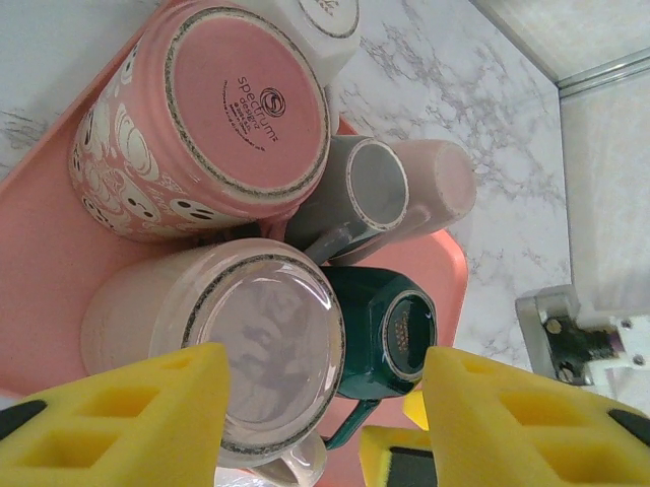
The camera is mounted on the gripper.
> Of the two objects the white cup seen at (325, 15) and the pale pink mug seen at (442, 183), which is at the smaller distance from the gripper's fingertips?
white cup
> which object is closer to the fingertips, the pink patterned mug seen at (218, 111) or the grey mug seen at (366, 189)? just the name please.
pink patterned mug
